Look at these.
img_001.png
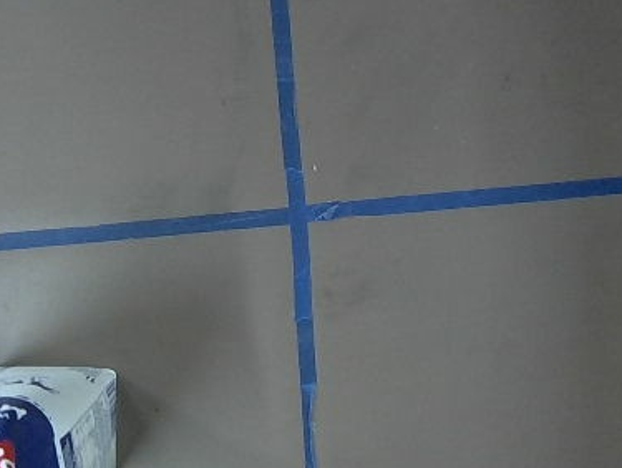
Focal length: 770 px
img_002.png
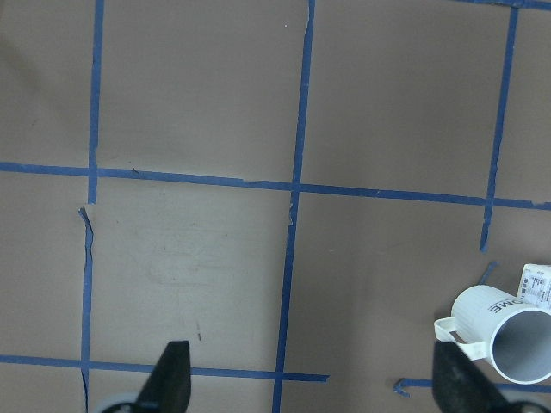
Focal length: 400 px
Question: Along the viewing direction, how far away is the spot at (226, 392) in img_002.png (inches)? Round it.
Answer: 20 in.

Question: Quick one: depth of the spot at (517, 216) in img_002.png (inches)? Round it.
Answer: 20 in.

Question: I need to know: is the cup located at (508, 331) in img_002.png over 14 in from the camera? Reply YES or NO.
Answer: YES.

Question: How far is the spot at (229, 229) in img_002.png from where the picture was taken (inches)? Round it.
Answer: 19 in.

